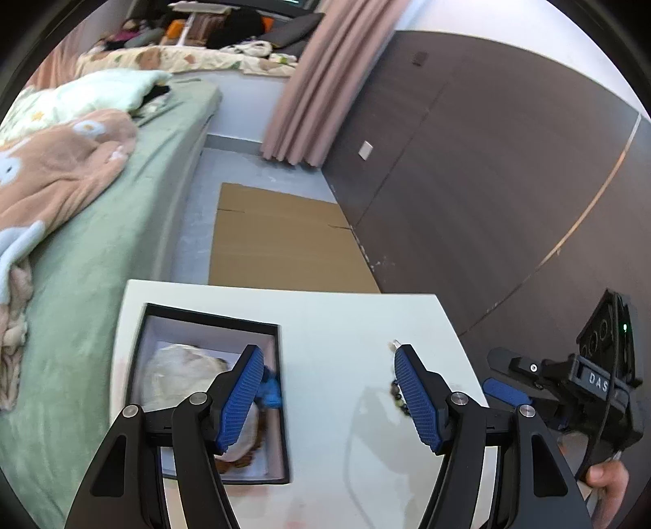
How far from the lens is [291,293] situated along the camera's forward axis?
28.2 cm

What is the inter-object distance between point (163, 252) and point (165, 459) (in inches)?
17.41

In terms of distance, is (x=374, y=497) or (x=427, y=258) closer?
(x=374, y=497)

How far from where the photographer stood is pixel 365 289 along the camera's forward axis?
102.6cm

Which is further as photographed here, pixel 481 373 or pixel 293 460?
pixel 481 373

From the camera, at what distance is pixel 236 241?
0.906 meters

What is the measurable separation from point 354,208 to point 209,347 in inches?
46.19

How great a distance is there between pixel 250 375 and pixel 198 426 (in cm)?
3.8

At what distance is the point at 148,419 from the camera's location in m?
0.060

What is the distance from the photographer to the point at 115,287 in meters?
0.194

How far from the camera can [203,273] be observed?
754 millimetres

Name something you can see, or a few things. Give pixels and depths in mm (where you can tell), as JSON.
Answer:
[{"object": "black box", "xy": [278, 414], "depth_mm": 143}, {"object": "cream pouch", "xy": [178, 374], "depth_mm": 143}, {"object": "dark wall", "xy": [488, 183], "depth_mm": 608}, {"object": "green sheet", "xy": [101, 252]}]

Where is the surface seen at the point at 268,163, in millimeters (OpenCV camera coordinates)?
(-375, -759, 1430)

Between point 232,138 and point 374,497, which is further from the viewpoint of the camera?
point 232,138

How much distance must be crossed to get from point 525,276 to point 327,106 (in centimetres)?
135.8

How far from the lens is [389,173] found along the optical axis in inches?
40.04

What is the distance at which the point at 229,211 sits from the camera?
0.996m

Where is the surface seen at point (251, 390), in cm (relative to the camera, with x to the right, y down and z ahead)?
(-3.2, 4.4, 9.4)
